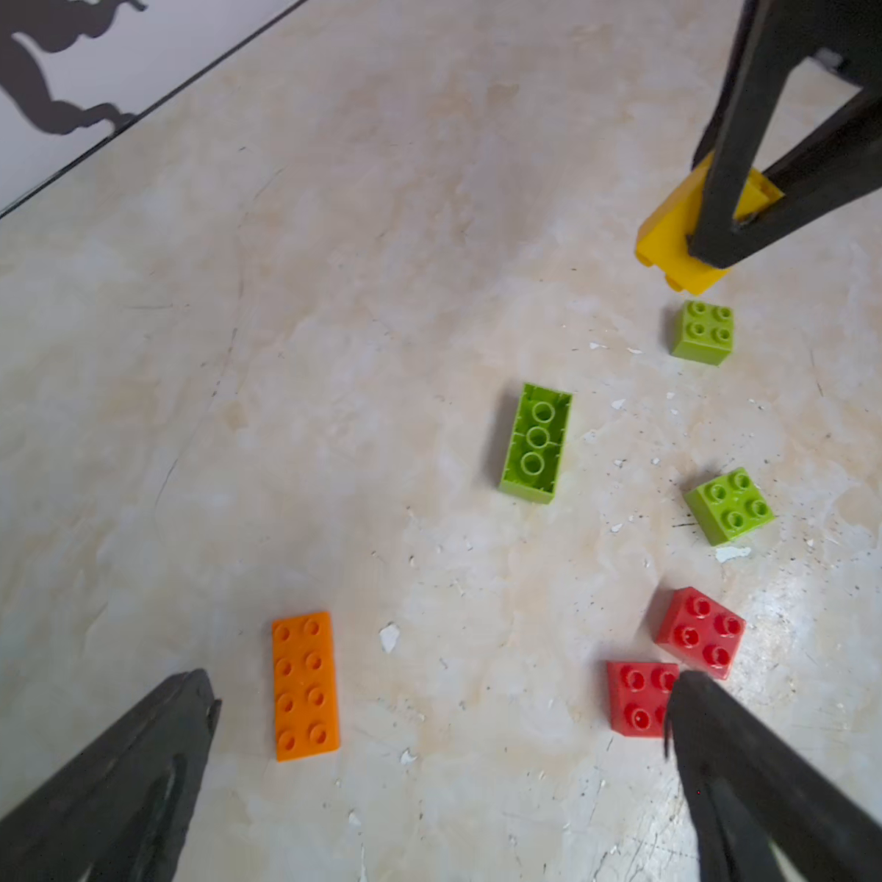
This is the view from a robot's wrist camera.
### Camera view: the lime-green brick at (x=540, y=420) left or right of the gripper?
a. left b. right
b

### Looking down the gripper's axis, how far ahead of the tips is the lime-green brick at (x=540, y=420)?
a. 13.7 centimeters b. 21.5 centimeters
b

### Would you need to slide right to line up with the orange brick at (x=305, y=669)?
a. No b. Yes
a

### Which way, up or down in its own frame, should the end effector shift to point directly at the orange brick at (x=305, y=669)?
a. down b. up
a

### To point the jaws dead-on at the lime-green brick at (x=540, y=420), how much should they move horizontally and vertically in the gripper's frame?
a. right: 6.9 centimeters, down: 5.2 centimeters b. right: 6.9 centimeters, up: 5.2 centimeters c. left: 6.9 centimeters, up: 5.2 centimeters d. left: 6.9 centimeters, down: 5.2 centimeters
a

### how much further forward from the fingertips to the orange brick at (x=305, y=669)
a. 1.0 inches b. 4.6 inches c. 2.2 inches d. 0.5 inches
b

